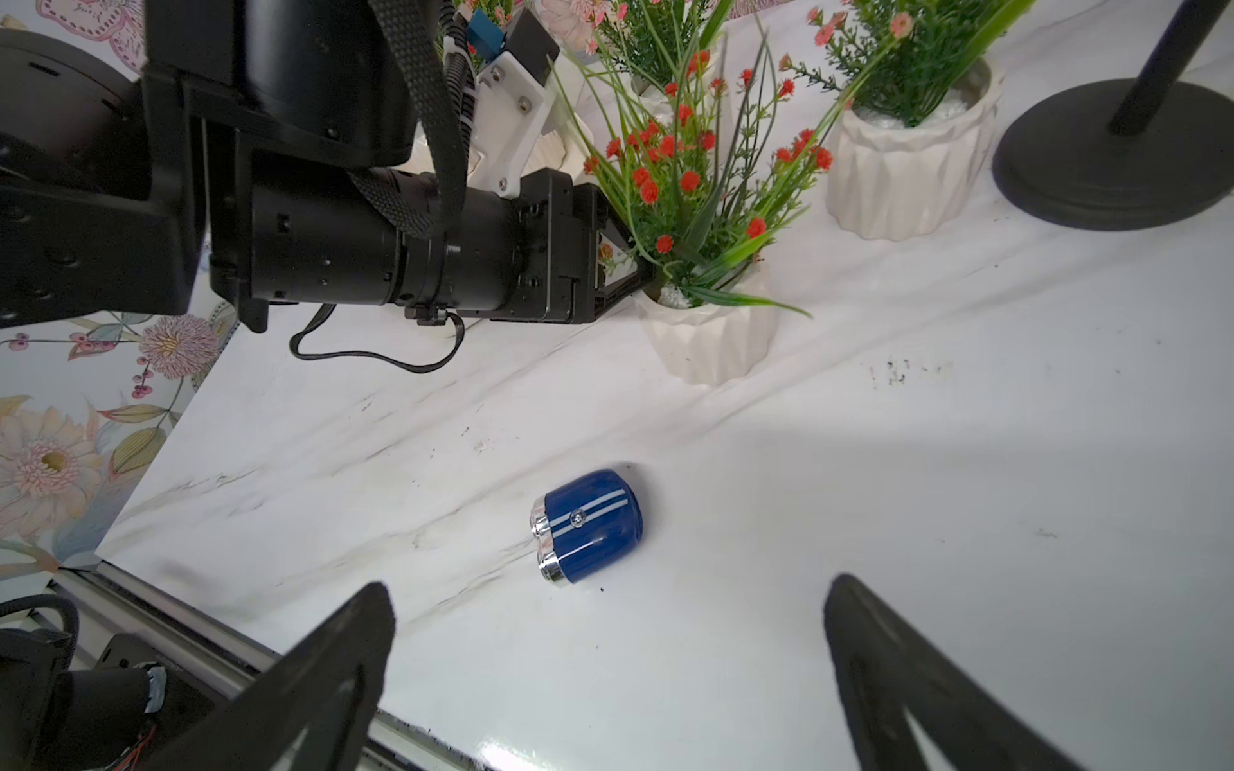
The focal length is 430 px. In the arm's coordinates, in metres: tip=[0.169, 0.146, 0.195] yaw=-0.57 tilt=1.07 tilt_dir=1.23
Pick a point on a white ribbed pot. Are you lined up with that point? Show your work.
White ribbed pot: at (902, 175)
Spot straight below the gripper: (730, 644)
Gap right in the picture ≈ 0.149 m
Gap up in the picture ≈ 0.236 m
Picture right, in the arm's axes = (cos(yaw), sin(yaw)) = (cos(-0.57), sin(-0.57)) = (0.842, -0.540)
Picture up, in the arm's axes = (-sin(yaw), cos(yaw)) = (0.540, 0.842)
Move = gap right × picture right + gap up × picture up = 0.149 × (0.842, -0.540) + 0.236 × (0.540, 0.842) = (0.253, 0.118) m
New position = tip + move = (0.169, 0.146) + (0.253, 0.118) = (0.422, 0.264) m
Length of the move = √(0.253² + 0.118²) = 0.279 m
Lined up (within 0.02 m)? 0.279 ≥ 0.02, so no
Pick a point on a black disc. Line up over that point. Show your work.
Black disc: at (1086, 178)
Spot straight below the gripper: (730, 644)
Gap right in the picture ≈ 0.252 m
Gap up in the picture ≈ 0.229 m
Picture right, in the arm's axes = (cos(yaw), sin(yaw)) = (cos(-0.57), sin(-0.57)) = (0.842, -0.540)
Picture up, in the arm's axes = (-sin(yaw), cos(yaw)) = (0.540, 0.842)
Move = gap right × picture right + gap up × picture up = 0.252 × (0.842, -0.540) + 0.229 × (0.540, 0.842) = (0.336, 0.057) m
New position = tip + move = (0.169, 0.146) + (0.336, 0.057) = (0.505, 0.203) m
Length of the move = √(0.336² + 0.057²) = 0.341 m
Already lined up (within 0.02 m)? 0.341 ≥ 0.02, so no
